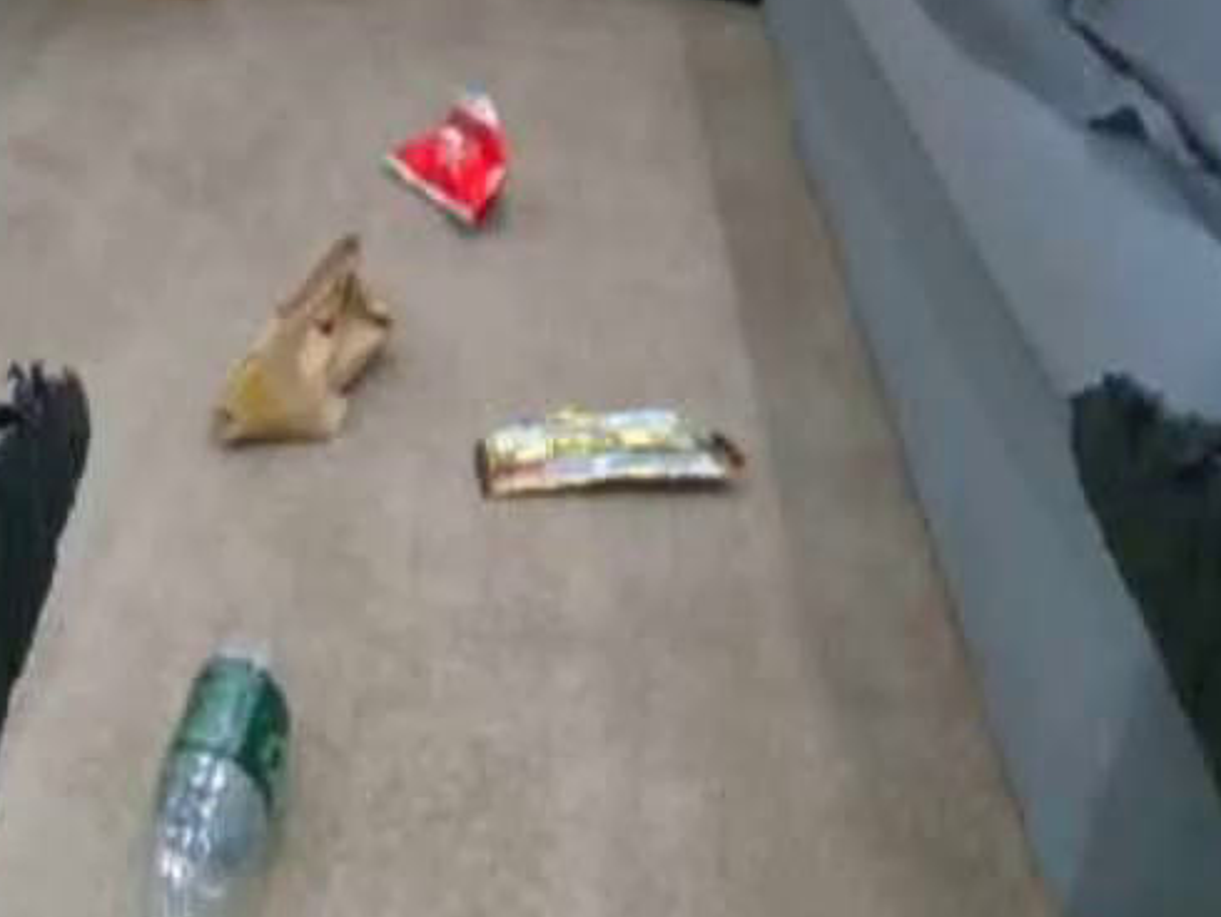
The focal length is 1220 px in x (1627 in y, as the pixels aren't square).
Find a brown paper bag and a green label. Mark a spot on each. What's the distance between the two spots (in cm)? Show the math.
Brown paper bag: pixel (290, 384), depth: about 92.8 cm
Green label: pixel (232, 721), depth: about 62.5 cm
Difference in the image plane: about 13.9 cm
Depth difference = 92.8 - 62.5 = 30.3 cm
Distance = sqrt(difference in the image plane^2 + depth difference^2) = sqrt(13.9^2 + 30.3^2) = 33.3 cm
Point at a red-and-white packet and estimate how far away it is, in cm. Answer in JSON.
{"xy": [457, 165], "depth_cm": 124.7}
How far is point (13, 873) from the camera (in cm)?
62.2
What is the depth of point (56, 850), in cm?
63.5
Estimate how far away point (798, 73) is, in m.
1.507
